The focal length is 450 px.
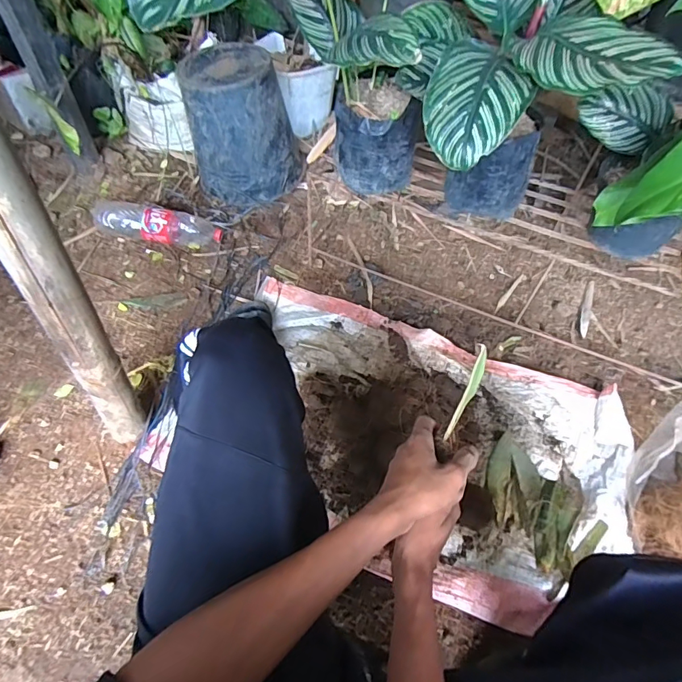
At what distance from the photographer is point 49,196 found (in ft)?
4.279

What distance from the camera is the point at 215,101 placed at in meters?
1.106

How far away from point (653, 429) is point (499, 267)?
52.0 cm

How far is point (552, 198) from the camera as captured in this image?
4.495 ft

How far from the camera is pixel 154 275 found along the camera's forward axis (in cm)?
114.3

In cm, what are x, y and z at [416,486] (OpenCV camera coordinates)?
(7.0, 13.3, 40.9)

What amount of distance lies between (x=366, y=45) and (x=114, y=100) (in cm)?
116.2

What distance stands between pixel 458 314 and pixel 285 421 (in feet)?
2.445

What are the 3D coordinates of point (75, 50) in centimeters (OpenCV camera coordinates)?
(-91.1, -99.7, 152.9)

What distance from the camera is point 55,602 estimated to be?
2.215 feet

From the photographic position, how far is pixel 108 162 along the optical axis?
1.402m

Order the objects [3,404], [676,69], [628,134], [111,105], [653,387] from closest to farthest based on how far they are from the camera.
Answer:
[676,69], [628,134], [3,404], [653,387], [111,105]

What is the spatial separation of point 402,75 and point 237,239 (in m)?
0.666

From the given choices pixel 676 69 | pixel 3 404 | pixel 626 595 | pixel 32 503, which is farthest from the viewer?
pixel 3 404

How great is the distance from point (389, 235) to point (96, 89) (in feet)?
3.473

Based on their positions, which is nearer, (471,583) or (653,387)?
(471,583)

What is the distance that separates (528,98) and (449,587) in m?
0.716

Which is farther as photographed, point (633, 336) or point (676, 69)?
point (633, 336)

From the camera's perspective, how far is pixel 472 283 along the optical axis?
3.789 feet

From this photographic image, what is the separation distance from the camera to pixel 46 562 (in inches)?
27.95

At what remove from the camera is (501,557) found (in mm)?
742

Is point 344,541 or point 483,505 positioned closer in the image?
point 344,541

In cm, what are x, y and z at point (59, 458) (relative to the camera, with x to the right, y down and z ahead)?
(-51.5, 21.5, 81.4)
